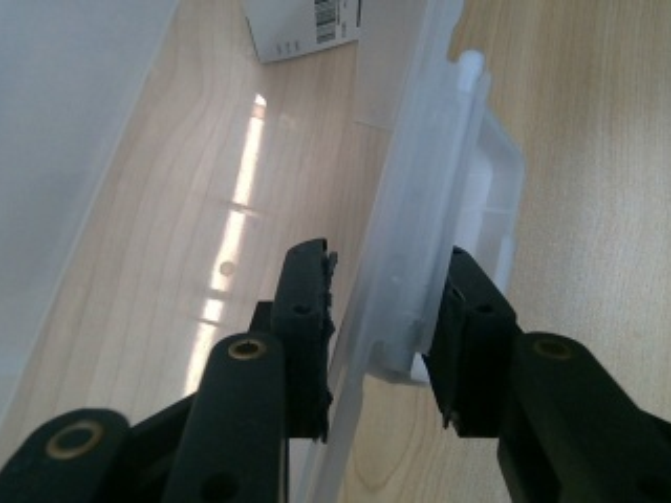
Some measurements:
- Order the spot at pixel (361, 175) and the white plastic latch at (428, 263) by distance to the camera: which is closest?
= white plastic latch at (428, 263)
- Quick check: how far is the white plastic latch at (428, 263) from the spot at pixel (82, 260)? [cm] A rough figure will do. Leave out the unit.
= 15
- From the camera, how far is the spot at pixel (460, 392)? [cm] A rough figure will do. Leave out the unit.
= 7
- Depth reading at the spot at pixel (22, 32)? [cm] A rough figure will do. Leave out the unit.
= 20
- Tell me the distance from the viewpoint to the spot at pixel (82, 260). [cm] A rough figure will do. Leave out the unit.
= 18
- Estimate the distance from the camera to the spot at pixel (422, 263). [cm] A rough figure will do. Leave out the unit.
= 8
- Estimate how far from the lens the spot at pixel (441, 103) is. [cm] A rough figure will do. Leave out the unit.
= 8
